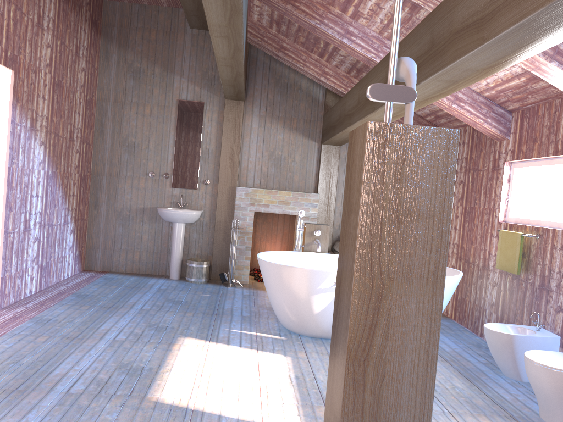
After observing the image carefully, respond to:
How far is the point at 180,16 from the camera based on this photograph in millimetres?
6578

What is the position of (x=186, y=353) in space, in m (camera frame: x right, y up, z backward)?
(-0.72, -1.07, -3.67)

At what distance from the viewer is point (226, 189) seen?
21.7 ft

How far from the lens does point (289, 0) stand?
4.47 m

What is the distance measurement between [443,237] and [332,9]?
3.70 metres

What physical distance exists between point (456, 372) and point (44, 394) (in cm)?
288

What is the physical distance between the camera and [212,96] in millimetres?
6654

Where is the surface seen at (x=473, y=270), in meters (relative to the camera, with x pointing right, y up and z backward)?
(2.03, -0.62, -5.15)

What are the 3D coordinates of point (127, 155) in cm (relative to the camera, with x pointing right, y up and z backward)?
(-208, 76, -661)

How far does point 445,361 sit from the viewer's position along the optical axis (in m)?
4.00

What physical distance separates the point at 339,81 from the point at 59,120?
3303mm

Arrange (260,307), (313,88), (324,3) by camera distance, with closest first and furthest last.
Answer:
(324,3)
(260,307)
(313,88)

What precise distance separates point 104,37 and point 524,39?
5.86 metres

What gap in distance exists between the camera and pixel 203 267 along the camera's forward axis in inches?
250

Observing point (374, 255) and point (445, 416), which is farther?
point (445, 416)

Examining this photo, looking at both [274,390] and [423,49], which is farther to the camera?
[274,390]

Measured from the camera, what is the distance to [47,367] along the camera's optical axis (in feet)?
10.4

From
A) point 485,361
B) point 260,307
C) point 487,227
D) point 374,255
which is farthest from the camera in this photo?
point 260,307

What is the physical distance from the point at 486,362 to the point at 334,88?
3618 mm

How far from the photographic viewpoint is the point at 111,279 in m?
6.11

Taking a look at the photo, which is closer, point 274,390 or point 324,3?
point 274,390

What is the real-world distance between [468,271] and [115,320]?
3637 mm

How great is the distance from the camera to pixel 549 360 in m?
2.95
